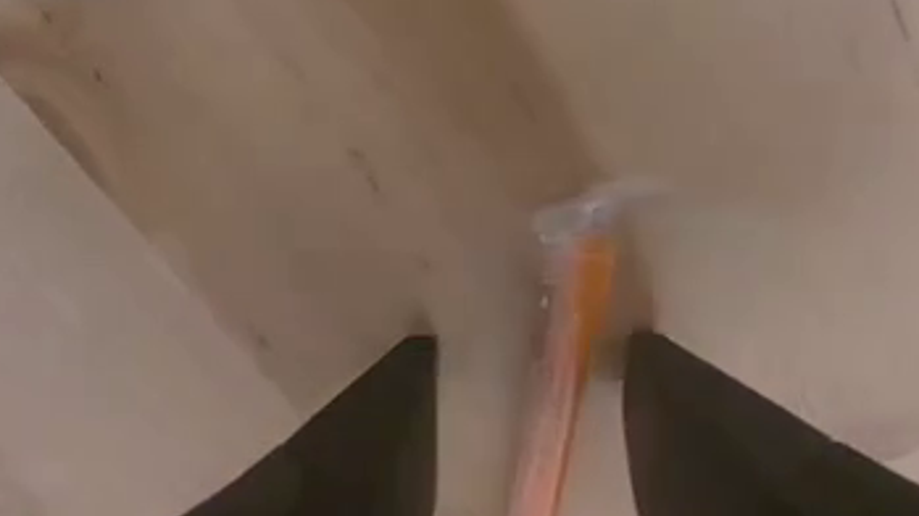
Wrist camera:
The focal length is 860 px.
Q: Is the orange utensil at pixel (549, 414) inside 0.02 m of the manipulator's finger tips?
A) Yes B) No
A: A
